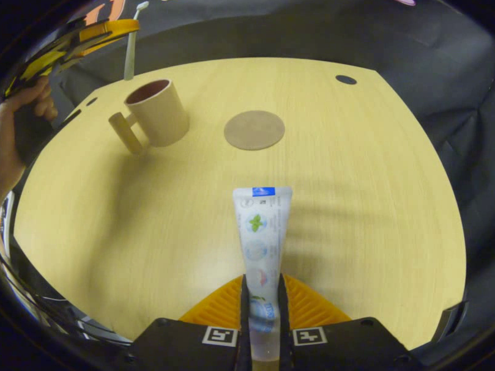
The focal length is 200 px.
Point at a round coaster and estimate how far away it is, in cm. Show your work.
Position in the image: (254, 131)
Edges: (224, 130), (284, 130)
Size in pixels = 284 - 224 = 60 px
Real size ≈ 9.5 cm
Depth = focal length * real size / size in pixels = 200 * 9.5 / 60 = 31.7 cm
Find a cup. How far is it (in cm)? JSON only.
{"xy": [153, 103], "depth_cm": 21.1}
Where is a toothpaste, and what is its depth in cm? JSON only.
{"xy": [262, 202], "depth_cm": 12.0}
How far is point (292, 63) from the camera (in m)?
0.43
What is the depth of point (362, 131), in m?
0.29
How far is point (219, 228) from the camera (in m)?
0.22
